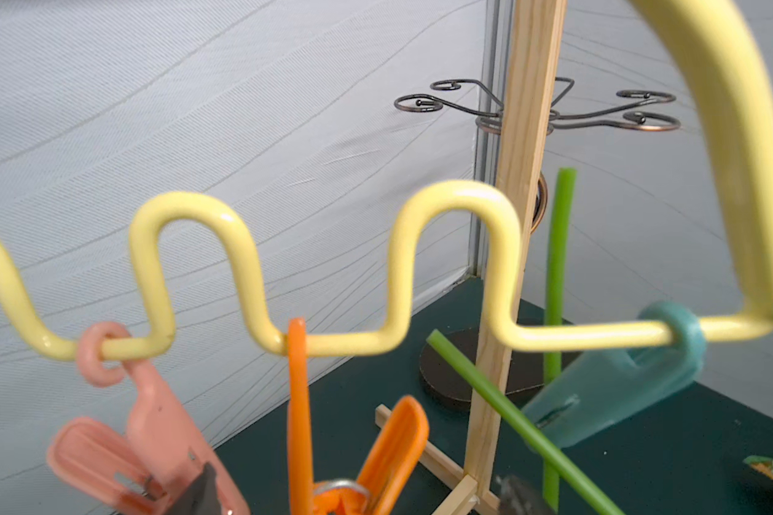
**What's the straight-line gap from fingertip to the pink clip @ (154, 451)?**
approx 1.9 inches

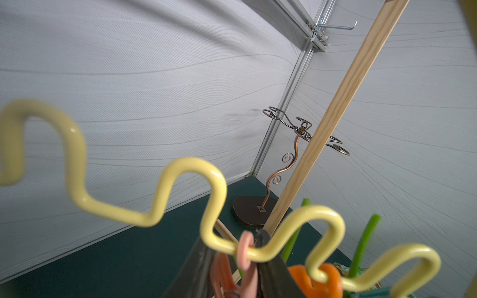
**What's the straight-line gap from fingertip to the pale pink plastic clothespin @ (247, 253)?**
approx 1.1 inches

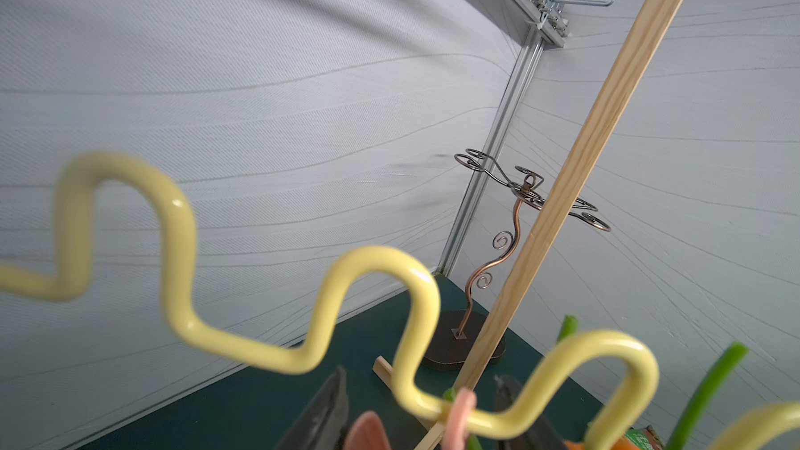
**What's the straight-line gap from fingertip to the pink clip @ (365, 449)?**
approx 0.9 inches

